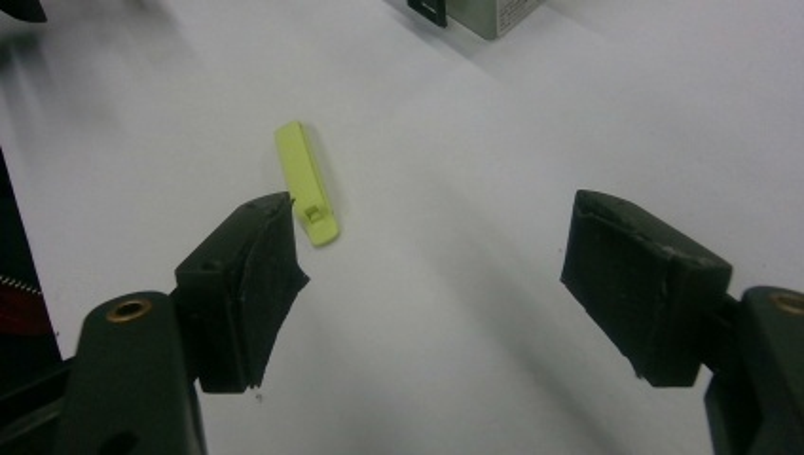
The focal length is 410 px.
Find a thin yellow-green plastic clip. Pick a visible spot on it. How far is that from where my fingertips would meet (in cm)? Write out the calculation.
Where the fingertips would meet: at (433, 251), depth ≈ 11.2 cm
Thin yellow-green plastic clip: at (302, 175), depth ≈ 17.8 cm
Forward = object depth − fingertip depth = 17.8 − 11.2 = 6.6 cm
Right of the fingertips ≈ -5.1 cm
Down from the fingertips ≈ -2.9 cm
Straight-line distance = √(forward² + right² + down²) = √(6.6² + (-5.1)² + (-2.9)²) = 8.8 cm
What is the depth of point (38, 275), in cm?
20.9
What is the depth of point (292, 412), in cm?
14.7
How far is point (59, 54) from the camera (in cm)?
28.6
